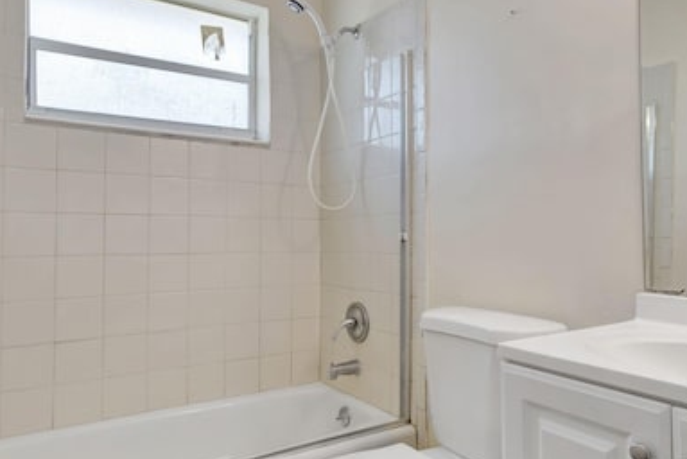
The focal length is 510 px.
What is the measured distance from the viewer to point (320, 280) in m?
2.51

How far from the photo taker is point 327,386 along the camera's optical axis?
2.39 m

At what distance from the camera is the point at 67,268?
2.00 metres

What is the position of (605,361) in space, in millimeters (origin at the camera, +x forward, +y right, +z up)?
(818, 444, -223)

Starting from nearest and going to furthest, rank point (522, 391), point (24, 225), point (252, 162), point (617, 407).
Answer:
1. point (617, 407)
2. point (522, 391)
3. point (24, 225)
4. point (252, 162)

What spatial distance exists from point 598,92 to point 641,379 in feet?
2.70

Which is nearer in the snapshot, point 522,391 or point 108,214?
point 522,391

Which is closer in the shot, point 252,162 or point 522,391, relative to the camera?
point 522,391

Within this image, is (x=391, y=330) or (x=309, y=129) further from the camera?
(x=309, y=129)

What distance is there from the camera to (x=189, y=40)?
2401 millimetres

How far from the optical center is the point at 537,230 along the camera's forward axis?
143 centimetres

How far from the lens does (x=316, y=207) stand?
2.53m

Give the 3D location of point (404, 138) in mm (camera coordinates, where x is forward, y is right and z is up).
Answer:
(1927, 239, 340)

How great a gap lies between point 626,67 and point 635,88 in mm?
62

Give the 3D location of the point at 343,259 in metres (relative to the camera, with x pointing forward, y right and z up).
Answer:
(2.33, 0.01, -0.14)

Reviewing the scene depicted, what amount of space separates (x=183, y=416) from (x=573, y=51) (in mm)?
1938

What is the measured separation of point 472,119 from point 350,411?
128 centimetres

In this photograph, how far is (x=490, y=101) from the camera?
1.59m

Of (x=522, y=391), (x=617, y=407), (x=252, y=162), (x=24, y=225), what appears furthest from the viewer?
(x=252, y=162)

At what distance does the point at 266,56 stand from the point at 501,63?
1249 millimetres

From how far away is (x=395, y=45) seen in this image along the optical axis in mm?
2012

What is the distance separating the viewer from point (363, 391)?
84.7 inches

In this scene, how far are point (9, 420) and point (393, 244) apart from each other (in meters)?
1.52
